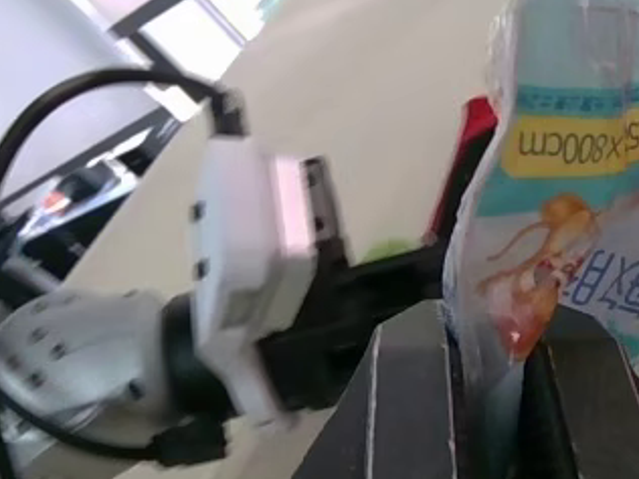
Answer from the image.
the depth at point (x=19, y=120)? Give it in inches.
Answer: ~10.5 in
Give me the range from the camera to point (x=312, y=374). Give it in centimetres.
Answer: ~23.7 cm
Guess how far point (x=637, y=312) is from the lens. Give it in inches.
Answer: ~3.7 in
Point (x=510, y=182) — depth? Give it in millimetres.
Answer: ~78 mm
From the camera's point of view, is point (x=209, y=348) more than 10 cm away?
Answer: Yes
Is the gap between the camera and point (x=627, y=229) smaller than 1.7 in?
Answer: No
